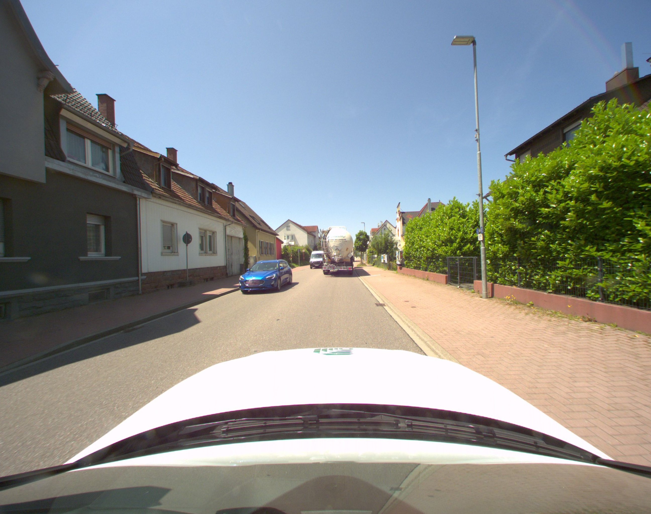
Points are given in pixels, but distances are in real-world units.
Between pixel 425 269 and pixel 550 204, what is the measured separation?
28.9 feet

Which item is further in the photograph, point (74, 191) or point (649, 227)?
point (74, 191)

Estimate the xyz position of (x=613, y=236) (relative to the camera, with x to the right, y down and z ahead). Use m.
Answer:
(5.30, -0.34, 4.55)

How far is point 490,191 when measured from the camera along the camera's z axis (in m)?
7.37

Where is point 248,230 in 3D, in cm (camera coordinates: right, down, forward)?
(-893, -273, 2659)

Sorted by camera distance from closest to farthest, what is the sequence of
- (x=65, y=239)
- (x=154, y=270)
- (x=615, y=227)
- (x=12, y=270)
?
1. (x=615, y=227)
2. (x=12, y=270)
3. (x=65, y=239)
4. (x=154, y=270)

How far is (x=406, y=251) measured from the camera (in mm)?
17063

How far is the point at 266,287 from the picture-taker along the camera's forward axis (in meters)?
11.1

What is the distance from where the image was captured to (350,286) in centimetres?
1240

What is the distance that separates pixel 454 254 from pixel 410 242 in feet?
16.7

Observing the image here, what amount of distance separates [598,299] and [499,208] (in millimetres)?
2908

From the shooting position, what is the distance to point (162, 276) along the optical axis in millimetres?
11941

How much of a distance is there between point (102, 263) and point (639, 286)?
46.6 feet

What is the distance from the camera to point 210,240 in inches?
681

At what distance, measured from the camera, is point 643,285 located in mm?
4007

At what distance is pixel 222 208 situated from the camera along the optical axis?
799 inches

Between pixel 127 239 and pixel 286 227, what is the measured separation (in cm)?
6151

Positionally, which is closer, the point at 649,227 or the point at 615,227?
the point at 649,227

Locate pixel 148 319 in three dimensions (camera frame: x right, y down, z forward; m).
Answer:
(-4.90, 1.70, 6.57)

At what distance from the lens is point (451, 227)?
38.5ft

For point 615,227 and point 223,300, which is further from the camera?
point 223,300

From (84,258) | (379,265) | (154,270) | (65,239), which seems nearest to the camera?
(65,239)

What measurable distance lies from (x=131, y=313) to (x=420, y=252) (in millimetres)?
13421
